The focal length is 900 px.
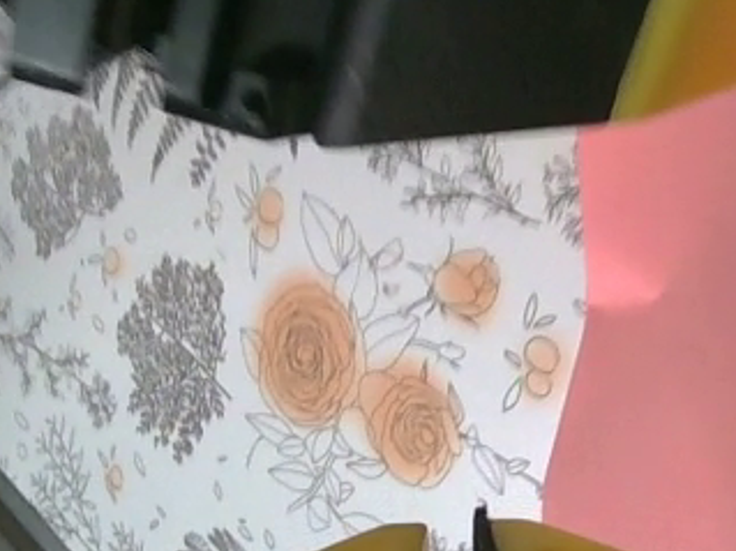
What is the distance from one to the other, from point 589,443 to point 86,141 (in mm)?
218

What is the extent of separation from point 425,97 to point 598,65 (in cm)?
2.1

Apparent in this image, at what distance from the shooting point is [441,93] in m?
0.108

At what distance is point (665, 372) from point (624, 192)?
38 millimetres

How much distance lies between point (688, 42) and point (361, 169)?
0.138m

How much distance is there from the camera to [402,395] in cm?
22.8

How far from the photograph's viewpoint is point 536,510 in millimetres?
202

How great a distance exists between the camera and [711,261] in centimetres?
17.4

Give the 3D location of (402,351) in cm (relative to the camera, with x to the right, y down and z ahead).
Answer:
(0.9, 1.9, 22.8)

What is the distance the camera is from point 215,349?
0.914 feet

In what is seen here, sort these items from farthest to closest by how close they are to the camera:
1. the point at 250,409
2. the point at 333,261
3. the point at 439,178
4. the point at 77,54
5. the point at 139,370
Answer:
the point at 139,370 → the point at 250,409 → the point at 333,261 → the point at 439,178 → the point at 77,54

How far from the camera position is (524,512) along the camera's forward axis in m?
0.204

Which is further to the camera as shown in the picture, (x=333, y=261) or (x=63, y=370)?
(x=63, y=370)

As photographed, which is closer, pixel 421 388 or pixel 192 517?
pixel 421 388

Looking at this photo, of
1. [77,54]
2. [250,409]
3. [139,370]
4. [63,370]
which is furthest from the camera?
[63,370]

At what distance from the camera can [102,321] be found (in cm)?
32.0

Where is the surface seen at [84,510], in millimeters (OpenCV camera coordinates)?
(-97, 81, 326)

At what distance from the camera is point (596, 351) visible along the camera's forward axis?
0.190 metres

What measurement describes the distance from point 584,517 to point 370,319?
0.074 meters

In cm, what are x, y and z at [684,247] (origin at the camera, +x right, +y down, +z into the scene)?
(6.4, -0.6, 17.8)

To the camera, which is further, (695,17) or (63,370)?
(63,370)

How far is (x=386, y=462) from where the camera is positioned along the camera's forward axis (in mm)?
232
